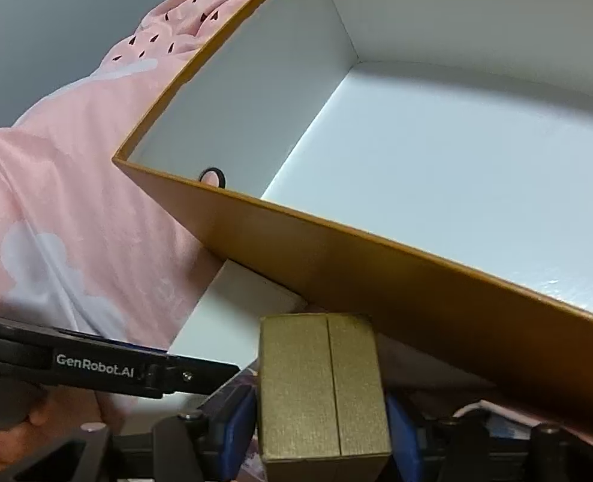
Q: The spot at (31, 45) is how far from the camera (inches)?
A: 41
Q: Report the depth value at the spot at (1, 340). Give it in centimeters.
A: 15
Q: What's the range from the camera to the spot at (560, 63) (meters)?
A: 0.25
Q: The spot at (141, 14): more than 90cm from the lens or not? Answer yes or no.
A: Yes
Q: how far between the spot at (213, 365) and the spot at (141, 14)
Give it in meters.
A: 1.41
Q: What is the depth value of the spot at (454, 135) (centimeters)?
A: 29
